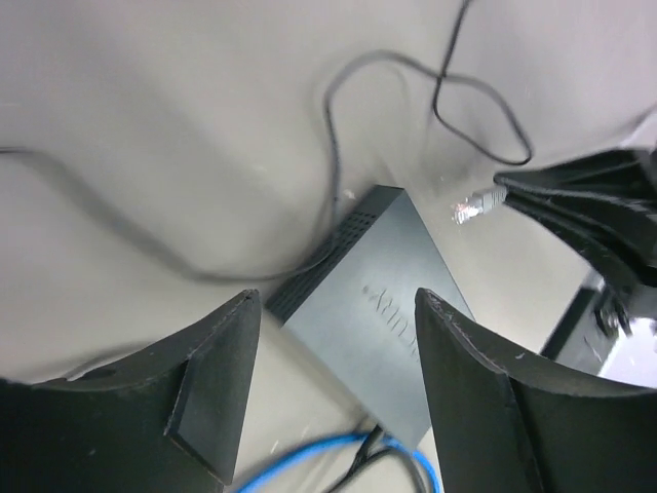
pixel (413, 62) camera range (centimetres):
23.0
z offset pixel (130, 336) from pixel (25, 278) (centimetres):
2.7
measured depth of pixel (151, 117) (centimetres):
15.9
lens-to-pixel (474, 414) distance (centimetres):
8.3
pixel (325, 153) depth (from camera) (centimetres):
21.0
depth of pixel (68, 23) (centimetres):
13.8
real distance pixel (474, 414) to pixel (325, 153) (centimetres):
15.6
